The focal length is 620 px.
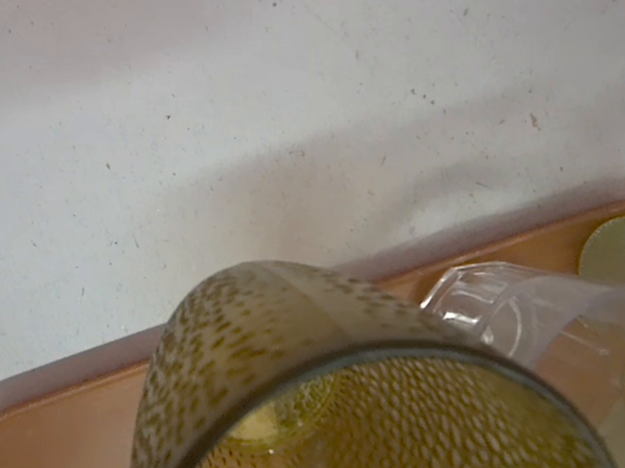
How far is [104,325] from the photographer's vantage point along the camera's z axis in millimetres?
289

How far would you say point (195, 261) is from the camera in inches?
11.76

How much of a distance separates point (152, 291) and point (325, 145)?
0.107 metres

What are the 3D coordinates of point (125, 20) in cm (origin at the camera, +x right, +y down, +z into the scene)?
(-8.5, -9.2, 26.7)

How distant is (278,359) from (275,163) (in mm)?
221

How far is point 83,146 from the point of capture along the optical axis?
10.65 inches

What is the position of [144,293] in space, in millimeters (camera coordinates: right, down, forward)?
(-82, 27, 293)

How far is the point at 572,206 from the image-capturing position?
36.2cm

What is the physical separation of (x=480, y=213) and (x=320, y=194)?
0.083m

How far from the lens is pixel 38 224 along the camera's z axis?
269 millimetres

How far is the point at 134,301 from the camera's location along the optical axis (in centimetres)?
29.2

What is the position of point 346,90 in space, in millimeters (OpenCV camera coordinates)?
(13, -65, 310)

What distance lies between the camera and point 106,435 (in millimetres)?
296

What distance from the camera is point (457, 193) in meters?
0.339

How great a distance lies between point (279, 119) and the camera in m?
0.301

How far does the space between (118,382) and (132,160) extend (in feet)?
0.334
